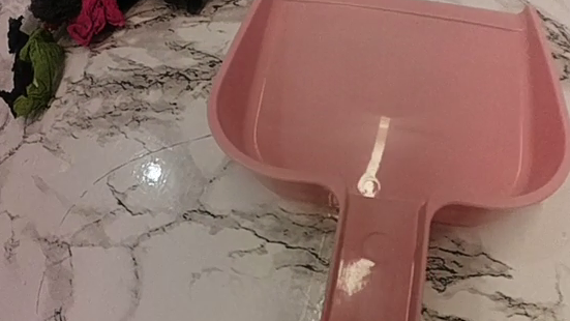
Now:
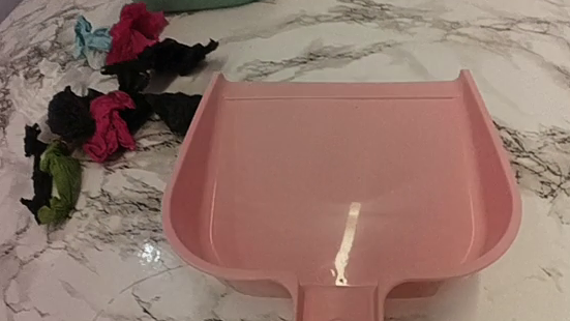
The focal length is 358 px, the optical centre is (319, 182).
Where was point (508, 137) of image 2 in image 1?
[554, 29]
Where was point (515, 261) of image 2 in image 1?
hidden
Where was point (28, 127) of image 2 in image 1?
[12, 20]
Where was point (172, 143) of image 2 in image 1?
[166, 17]
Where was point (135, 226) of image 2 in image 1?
[116, 107]
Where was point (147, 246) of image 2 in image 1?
[128, 128]
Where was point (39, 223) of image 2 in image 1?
[15, 116]
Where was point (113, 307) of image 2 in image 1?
[85, 200]
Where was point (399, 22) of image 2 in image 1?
out of view
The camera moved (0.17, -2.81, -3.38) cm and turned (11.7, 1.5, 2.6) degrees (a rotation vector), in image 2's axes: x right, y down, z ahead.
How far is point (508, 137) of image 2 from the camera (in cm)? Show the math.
Same point in image 1: (554, 29)
Lens distortion: too large to triangulate
Estimated depth ≈ 21.1 cm
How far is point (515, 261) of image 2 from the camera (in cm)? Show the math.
Same point in image 1: hidden, so can't triangulate
Estimated depth ≈ 17.1 cm
